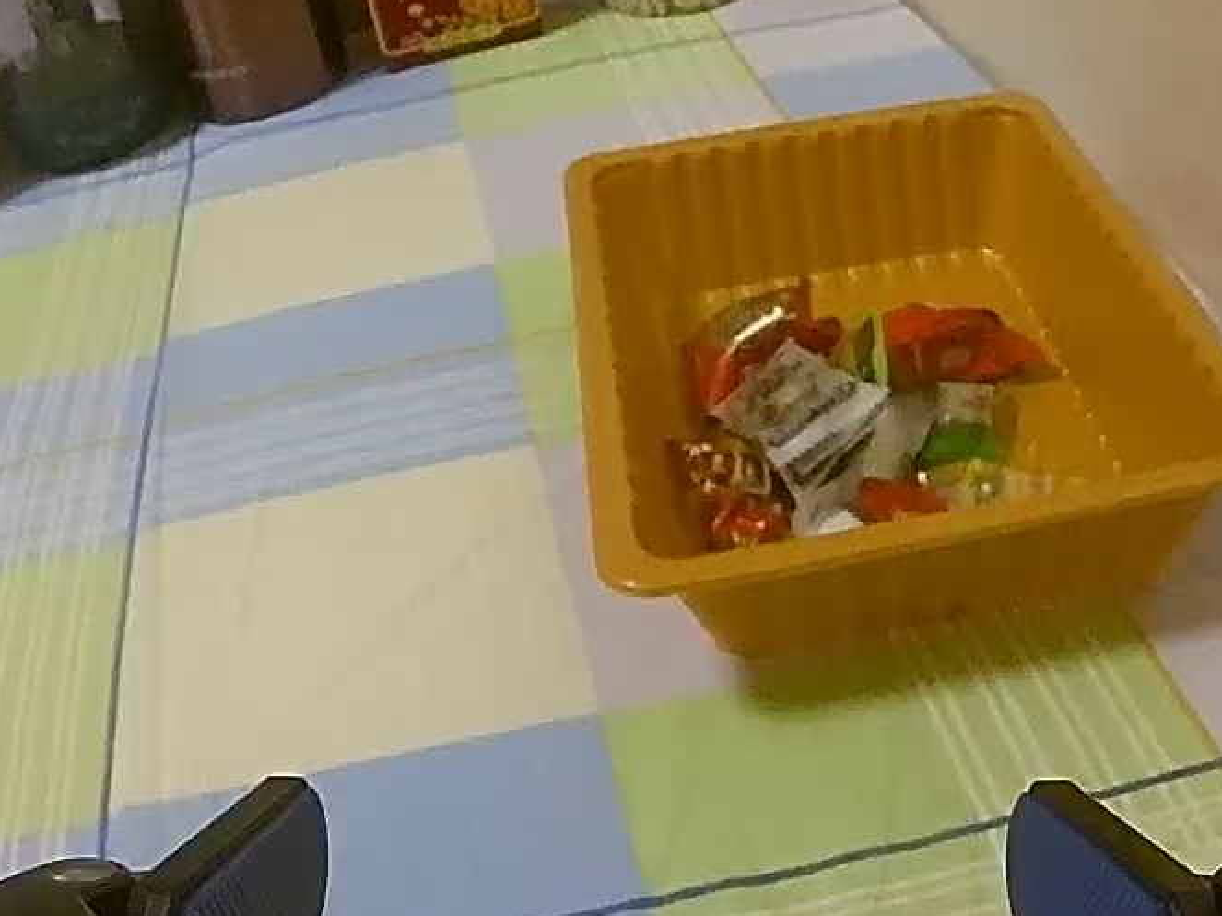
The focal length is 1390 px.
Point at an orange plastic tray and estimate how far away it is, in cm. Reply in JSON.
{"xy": [972, 198], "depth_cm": 60.0}
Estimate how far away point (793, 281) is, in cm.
61.2
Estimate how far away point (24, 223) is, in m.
0.784
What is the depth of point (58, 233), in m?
0.767
